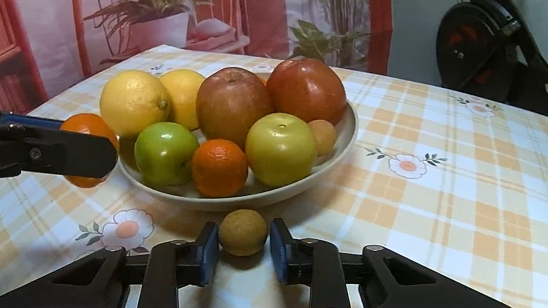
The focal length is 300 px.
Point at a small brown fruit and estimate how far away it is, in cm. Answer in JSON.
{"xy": [243, 232], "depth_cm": 14.1}
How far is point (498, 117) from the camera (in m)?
0.240
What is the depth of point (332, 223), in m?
0.174
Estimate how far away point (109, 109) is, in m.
0.214
